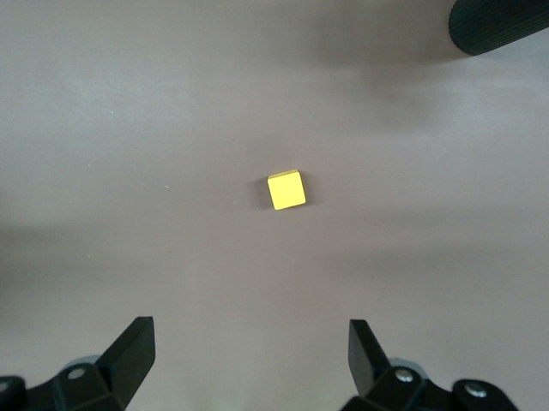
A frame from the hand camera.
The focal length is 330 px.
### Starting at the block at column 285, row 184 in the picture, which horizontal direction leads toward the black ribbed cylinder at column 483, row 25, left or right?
right

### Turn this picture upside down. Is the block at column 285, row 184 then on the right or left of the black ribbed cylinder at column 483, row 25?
right

